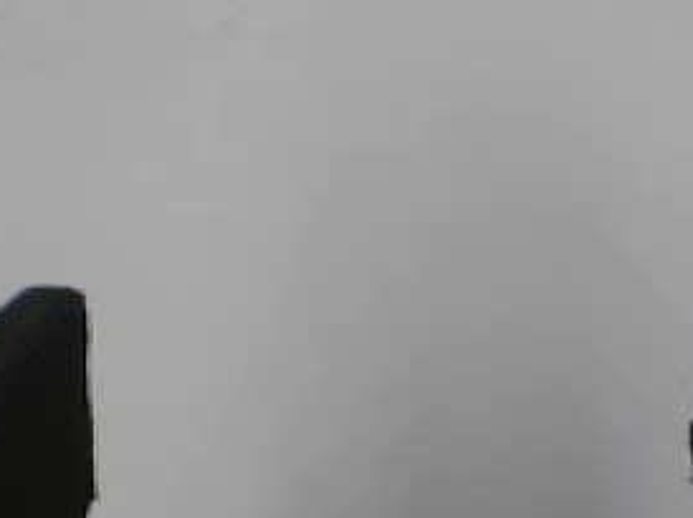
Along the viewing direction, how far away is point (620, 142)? Close to 411 mm.
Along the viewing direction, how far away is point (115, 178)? Close to 404 mm.
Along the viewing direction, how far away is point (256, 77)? Close to 425 mm.
